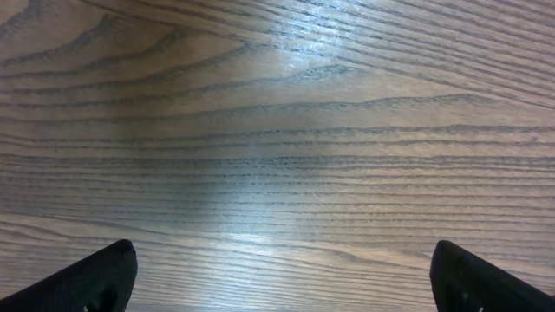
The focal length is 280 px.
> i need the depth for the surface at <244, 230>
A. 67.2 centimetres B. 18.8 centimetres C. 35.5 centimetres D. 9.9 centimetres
B
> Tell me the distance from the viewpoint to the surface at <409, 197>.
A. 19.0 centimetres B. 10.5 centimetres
A
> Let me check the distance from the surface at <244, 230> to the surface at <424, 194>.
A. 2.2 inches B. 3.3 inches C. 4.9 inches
C
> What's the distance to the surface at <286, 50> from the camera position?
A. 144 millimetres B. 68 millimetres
A
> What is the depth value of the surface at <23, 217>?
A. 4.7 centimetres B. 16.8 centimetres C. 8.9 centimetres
B
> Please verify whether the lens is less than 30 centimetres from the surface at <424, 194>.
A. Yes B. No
A
